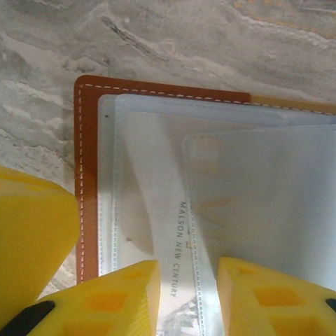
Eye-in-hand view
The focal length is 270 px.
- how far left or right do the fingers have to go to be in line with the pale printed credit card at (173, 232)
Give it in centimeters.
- 0.6 centimetres left.
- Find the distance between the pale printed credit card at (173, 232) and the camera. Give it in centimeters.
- The depth is 10.0 centimetres.
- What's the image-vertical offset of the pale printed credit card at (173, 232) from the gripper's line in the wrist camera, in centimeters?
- I'd say 0.8 centimetres up.
